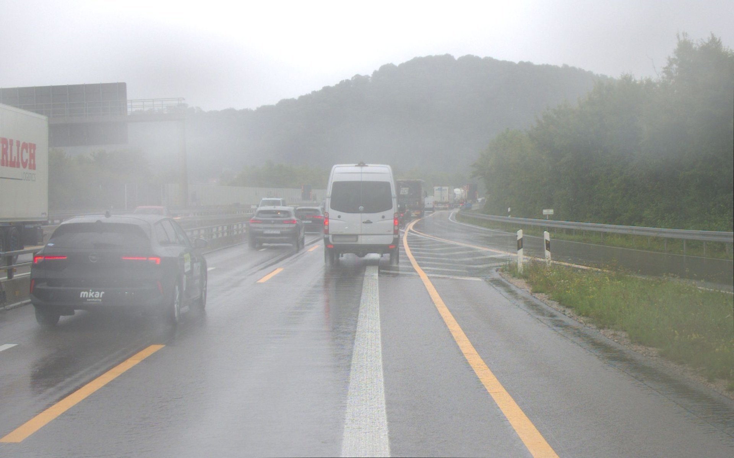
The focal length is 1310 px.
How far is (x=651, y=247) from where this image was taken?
49373 mm

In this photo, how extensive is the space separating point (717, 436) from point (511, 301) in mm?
12640

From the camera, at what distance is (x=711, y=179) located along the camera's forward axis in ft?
172

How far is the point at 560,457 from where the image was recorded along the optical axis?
26.4 ft

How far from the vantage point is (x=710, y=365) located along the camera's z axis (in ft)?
42.3

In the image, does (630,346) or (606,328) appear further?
(606,328)

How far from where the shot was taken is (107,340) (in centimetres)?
1539

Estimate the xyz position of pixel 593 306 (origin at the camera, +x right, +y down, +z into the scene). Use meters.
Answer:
(3.38, 1.20, 19.35)

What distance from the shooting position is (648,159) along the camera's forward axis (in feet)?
207

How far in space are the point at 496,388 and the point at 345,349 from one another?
22159 mm

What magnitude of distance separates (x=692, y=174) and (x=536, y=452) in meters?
45.1

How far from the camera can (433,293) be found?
23202 mm

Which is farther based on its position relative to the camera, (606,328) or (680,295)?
(680,295)

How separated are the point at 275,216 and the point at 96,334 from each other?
30.2 m

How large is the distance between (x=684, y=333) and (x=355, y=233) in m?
18.9

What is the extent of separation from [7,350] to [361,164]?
18.9 m

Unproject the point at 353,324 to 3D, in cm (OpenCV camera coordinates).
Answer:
(-30, 252, 3324)

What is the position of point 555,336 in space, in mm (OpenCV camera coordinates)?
(2306, 1345, 15825)

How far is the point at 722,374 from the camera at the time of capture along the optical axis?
39.4 feet

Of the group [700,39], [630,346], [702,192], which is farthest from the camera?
[700,39]

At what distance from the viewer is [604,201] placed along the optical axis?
71.1m

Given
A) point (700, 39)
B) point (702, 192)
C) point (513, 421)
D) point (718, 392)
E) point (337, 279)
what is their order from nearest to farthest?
point (513, 421)
point (718, 392)
point (337, 279)
point (702, 192)
point (700, 39)
